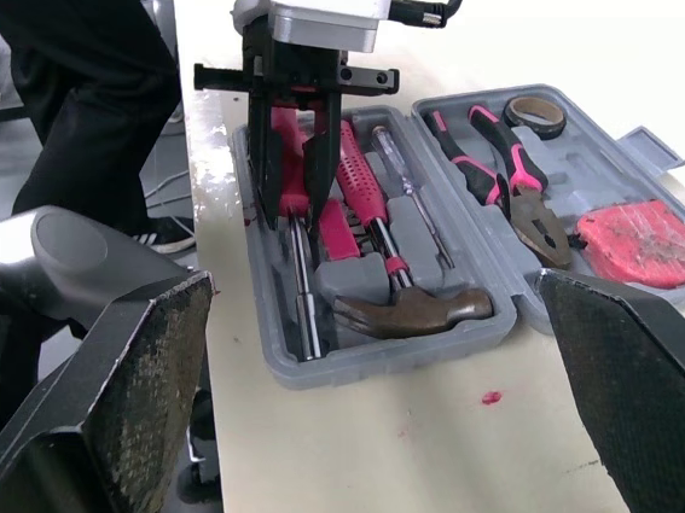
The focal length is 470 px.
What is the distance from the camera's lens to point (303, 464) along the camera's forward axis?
0.647ft

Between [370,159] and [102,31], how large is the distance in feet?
2.264

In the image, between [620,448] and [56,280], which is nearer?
[620,448]

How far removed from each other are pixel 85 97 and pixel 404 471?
83.7 centimetres

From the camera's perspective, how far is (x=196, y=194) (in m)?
0.311

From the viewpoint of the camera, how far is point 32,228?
34.4cm

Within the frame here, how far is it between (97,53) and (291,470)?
82.5 cm

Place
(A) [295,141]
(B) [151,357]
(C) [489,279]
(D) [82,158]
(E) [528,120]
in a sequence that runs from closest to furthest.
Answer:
(B) [151,357], (C) [489,279], (A) [295,141], (E) [528,120], (D) [82,158]

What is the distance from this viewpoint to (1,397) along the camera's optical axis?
27.1 cm

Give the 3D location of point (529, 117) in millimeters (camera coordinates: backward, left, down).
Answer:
(-338, -132, -98)

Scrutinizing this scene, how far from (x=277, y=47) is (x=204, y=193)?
122 mm

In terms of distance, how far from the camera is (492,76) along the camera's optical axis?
1.318 ft

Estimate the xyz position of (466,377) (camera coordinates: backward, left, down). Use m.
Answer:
(-0.222, -0.058, 0.056)

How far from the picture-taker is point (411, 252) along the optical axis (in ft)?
0.839

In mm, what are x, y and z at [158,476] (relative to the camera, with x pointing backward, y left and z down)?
(-71, 28, 33)

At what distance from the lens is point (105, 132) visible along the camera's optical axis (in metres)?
0.799

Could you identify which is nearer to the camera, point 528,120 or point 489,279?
point 489,279

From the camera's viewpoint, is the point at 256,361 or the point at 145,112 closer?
the point at 256,361

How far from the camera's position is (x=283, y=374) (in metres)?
0.207

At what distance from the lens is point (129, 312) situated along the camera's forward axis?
7.2cm

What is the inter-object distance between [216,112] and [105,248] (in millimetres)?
142

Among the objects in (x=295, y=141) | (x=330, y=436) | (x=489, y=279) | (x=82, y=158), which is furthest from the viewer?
(x=82, y=158)

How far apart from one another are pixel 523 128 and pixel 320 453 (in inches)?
9.91
